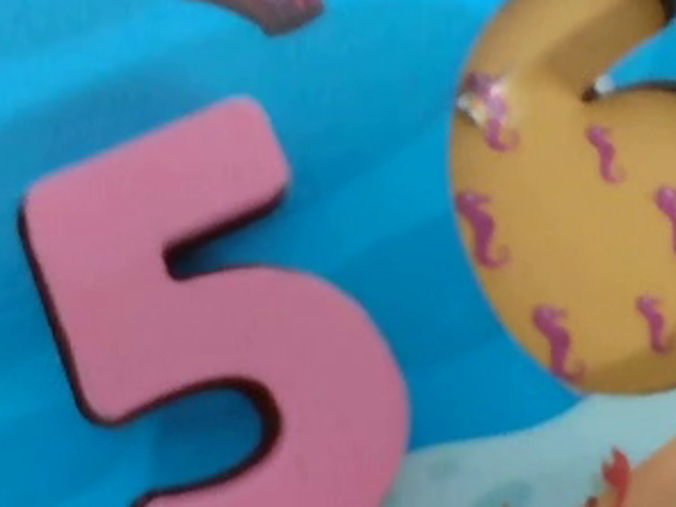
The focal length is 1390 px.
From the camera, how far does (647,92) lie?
5.28 inches

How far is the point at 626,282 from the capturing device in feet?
0.432

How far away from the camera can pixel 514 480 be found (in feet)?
0.422

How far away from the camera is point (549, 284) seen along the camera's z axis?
0.428 feet

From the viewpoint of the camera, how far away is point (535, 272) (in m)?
0.130

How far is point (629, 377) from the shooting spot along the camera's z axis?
131mm
